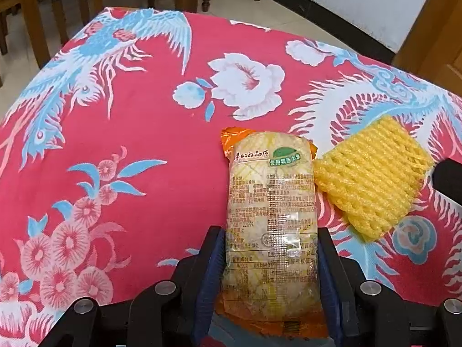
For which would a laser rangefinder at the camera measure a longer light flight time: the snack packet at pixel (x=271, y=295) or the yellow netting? the yellow netting
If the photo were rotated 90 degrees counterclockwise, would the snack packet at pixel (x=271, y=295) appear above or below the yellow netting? below
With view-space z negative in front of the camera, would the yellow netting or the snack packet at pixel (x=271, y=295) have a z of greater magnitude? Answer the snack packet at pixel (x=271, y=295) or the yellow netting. the yellow netting
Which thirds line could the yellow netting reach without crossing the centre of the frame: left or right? right
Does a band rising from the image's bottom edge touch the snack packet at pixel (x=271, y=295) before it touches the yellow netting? yes
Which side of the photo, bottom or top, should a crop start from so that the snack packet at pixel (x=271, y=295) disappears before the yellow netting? bottom
